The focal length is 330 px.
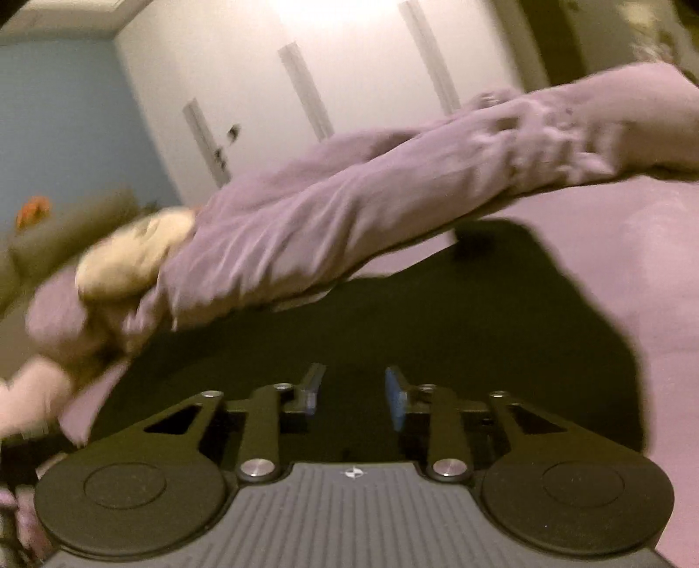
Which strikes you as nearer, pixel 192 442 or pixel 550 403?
pixel 192 442

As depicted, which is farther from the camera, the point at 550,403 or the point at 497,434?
the point at 550,403

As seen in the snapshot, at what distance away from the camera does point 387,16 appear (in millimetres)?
1396

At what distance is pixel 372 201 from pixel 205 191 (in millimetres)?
2106

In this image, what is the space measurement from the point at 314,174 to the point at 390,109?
1.325 m

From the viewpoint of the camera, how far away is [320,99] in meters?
1.741

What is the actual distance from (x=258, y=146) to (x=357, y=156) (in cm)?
150.6

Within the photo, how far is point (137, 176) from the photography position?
5.802 ft

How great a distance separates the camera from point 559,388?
16.0cm

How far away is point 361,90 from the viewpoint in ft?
5.522

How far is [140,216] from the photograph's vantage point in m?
1.524

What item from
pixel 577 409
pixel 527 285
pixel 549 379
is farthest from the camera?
pixel 527 285

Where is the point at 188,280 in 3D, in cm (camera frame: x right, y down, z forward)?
(-28.2, -2.5, 50.7)

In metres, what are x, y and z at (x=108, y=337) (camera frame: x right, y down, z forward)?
(-0.559, 0.095, 0.581)

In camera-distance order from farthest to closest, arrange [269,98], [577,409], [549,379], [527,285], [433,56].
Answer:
[269,98] → [433,56] → [527,285] → [549,379] → [577,409]

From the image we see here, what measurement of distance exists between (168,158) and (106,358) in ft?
6.538

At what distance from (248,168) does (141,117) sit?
1032 millimetres

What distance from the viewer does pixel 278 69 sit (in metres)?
1.646

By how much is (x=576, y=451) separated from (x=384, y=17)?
2.155 meters

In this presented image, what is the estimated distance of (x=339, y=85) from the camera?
167.9cm

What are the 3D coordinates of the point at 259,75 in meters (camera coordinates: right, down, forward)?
(-0.603, -1.398, 1.672)

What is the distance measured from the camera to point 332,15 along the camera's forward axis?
1.420 meters

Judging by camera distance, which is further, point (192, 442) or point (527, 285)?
point (527, 285)
